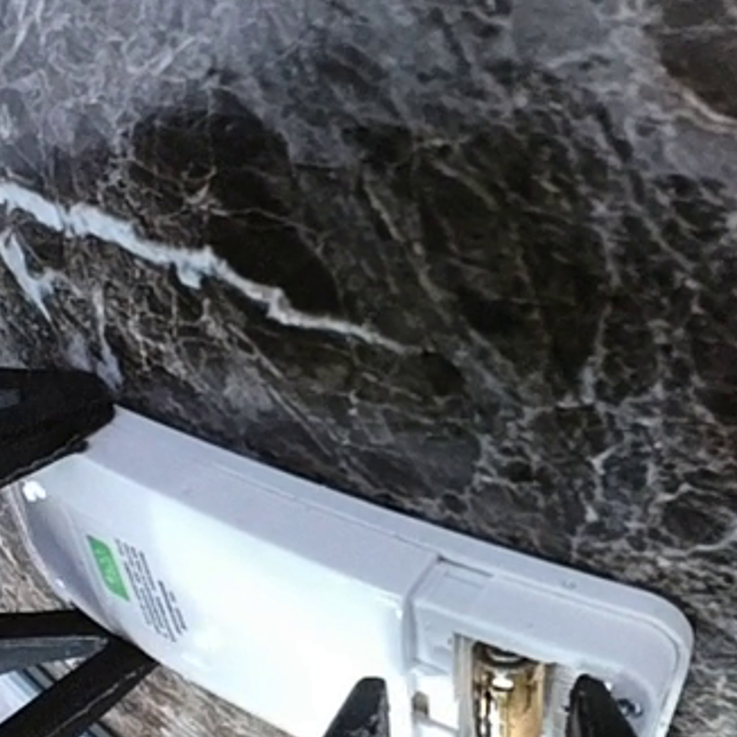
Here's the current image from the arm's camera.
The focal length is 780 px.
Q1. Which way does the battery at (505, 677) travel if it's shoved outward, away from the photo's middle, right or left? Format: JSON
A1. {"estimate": "right"}

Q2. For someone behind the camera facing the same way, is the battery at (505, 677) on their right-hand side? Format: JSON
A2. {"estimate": "yes"}

